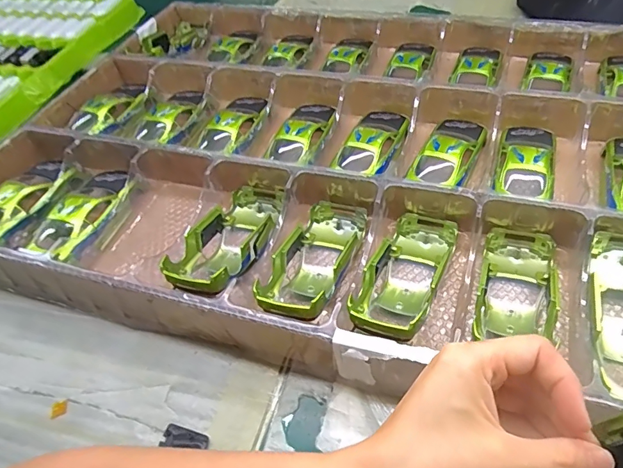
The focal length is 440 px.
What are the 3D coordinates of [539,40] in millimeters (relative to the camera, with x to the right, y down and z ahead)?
(279, -235, 515)

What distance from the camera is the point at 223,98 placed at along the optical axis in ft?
1.785

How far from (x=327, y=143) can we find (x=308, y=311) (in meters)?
0.213

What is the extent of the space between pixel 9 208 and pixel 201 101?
218 millimetres

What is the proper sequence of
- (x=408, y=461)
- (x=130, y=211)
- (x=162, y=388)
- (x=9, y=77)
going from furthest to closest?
(x=9, y=77)
(x=130, y=211)
(x=162, y=388)
(x=408, y=461)

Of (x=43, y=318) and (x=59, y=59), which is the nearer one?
(x=43, y=318)

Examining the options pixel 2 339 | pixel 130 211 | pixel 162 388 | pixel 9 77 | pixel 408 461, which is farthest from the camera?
pixel 9 77

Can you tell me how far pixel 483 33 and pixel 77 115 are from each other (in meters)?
0.500

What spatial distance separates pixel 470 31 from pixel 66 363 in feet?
1.829

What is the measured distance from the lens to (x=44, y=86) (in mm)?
663

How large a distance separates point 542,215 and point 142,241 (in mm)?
367

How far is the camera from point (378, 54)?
22.11 inches

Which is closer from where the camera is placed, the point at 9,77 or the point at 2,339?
the point at 2,339

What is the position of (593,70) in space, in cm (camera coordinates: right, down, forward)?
(33.1, -19.0, 48.6)

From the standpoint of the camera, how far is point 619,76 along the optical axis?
1.414ft

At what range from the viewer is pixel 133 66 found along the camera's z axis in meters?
0.616

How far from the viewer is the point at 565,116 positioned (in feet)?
1.337

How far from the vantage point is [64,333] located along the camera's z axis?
1.260 ft

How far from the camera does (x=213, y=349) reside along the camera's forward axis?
352 mm

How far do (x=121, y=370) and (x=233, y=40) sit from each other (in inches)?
16.97

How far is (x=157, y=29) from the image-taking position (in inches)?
25.77

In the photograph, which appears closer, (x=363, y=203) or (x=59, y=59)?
(x=363, y=203)

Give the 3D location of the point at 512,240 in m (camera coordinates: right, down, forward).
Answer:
(0.170, 0.006, 0.354)
